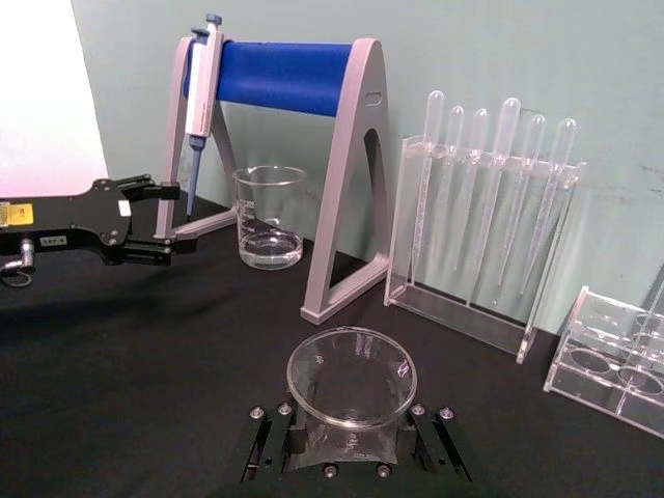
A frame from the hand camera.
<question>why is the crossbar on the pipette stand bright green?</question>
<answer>it's not green, the crossbar is blue.</answer>
<question>Tell me how far into the scene the spot at pixel (141, 430) sits, measured from the camera. Roughly is fine.</question>
<answer>12in</answer>
<question>depth from camera for the point at (48, 242)
Roughly is fine.</question>
<answer>13in</answer>
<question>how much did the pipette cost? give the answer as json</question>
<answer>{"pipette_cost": null, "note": "can't tell from the photo"}</answer>
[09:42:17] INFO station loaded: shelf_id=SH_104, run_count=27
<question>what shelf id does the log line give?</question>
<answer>the log gives the shelf id as SH_104.</answer>
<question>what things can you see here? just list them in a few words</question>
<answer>beakers, pipette on a stand, plastic droppers in a rack, clear tube rack, robot grippers</answer>
